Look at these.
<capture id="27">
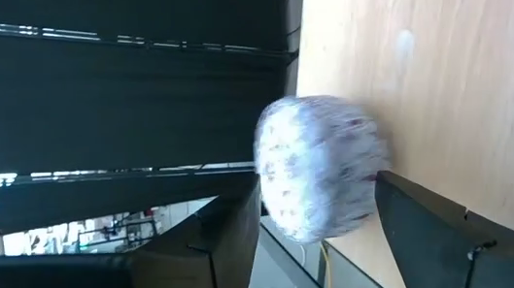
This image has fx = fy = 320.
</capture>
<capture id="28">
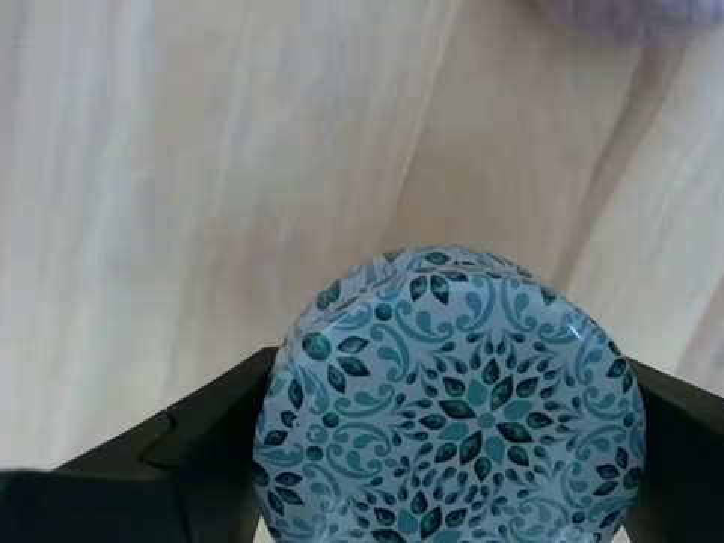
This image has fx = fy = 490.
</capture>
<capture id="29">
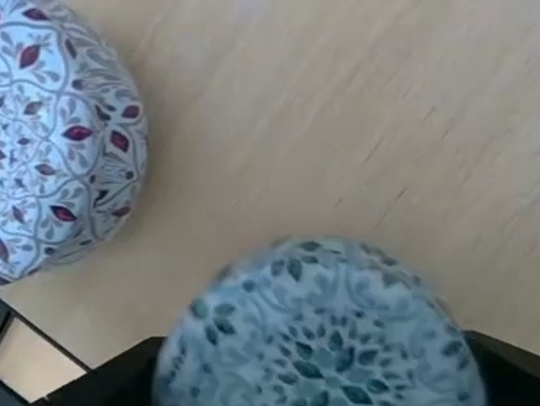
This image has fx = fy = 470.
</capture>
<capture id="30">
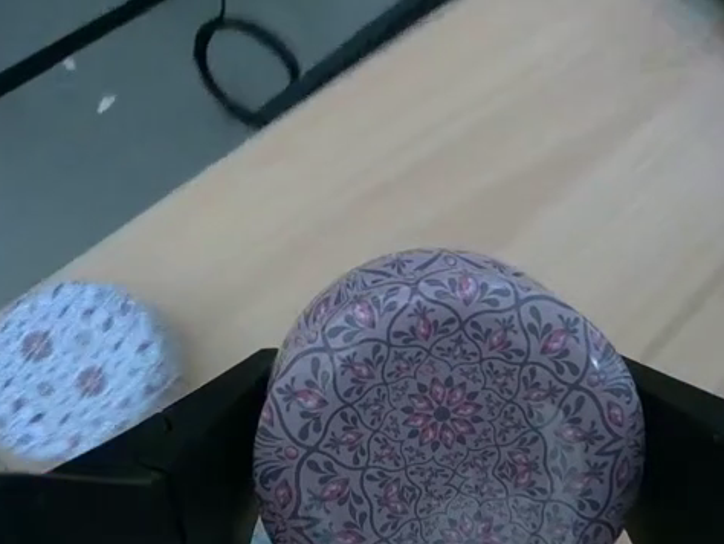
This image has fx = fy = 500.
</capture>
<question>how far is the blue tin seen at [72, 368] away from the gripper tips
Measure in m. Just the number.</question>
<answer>0.123</answer>
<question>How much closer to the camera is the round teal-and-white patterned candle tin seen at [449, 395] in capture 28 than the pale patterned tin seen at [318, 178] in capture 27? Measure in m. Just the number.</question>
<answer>0.040</answer>
